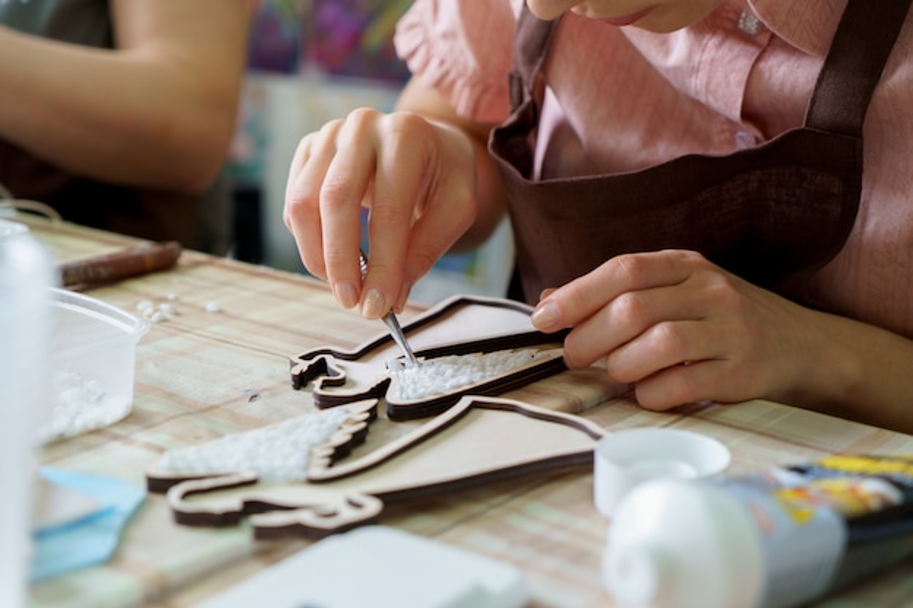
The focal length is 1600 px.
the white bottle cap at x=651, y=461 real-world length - 5 cm
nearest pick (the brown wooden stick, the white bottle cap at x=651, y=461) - the white bottle cap
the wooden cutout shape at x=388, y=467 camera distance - 64 cm
